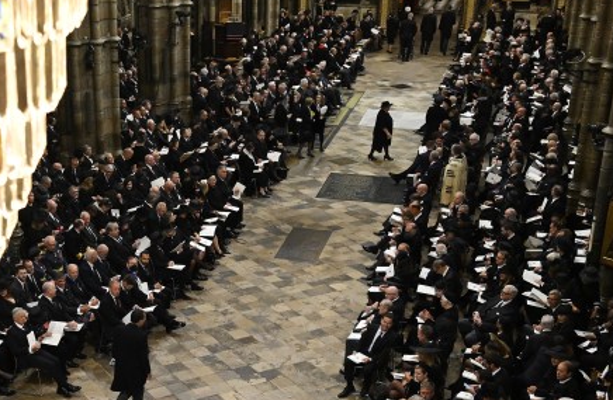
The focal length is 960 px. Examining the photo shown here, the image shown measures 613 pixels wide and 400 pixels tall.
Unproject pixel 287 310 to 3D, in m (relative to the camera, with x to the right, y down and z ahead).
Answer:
(-0.28, 1.61, 13.83)

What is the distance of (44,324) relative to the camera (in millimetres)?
11545

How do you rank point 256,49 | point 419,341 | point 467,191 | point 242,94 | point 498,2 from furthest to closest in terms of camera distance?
point 498,2, point 256,49, point 242,94, point 467,191, point 419,341

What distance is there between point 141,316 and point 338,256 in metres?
5.94

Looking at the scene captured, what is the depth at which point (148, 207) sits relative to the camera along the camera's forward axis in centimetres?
1473

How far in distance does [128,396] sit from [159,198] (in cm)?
523

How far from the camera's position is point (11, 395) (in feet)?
37.2

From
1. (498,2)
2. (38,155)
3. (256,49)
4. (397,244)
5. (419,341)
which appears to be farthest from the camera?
(498,2)

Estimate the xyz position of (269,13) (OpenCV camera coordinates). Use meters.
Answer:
(-1.23, -6.01, 31.00)

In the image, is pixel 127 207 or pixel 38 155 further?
pixel 127 207

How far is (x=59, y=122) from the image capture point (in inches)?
705

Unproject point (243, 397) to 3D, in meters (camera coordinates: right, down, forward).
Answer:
(-0.76, 2.39, 11.45)

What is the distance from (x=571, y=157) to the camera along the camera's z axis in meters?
17.9

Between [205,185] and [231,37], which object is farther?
[231,37]

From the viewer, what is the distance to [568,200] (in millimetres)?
15820

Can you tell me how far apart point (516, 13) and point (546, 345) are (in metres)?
24.7

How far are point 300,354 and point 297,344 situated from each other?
276 millimetres

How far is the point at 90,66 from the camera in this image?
677 inches

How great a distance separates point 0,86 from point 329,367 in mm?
8970

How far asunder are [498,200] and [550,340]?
4960 millimetres

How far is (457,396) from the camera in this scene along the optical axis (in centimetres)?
1041

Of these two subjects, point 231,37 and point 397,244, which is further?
point 231,37

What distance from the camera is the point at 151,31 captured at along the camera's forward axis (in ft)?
70.4
